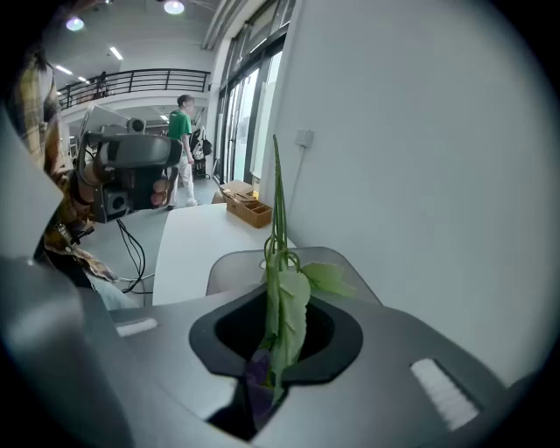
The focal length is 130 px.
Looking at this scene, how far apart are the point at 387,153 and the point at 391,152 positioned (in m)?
0.02

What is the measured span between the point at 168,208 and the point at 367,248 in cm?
306.4

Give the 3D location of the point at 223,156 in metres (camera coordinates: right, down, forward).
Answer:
(-1.462, -1.663, 3.036)

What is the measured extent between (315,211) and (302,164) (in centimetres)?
27.1

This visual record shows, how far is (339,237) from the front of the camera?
58.8cm

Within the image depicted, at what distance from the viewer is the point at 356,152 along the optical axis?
1.484 feet

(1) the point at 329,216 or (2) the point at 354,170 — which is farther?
(1) the point at 329,216

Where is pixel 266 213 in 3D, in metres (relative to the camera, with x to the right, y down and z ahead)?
(-0.077, -0.043, 0.706)

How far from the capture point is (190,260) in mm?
448

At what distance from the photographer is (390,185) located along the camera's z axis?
0.38 m

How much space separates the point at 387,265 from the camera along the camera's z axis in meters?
0.42

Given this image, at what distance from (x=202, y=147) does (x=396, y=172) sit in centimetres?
450.3

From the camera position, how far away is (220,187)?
1.07 m

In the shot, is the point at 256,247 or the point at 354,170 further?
the point at 256,247

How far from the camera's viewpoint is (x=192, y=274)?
0.40 metres

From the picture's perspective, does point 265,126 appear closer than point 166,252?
No

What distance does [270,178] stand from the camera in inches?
36.97

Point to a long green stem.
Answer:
(282, 305)
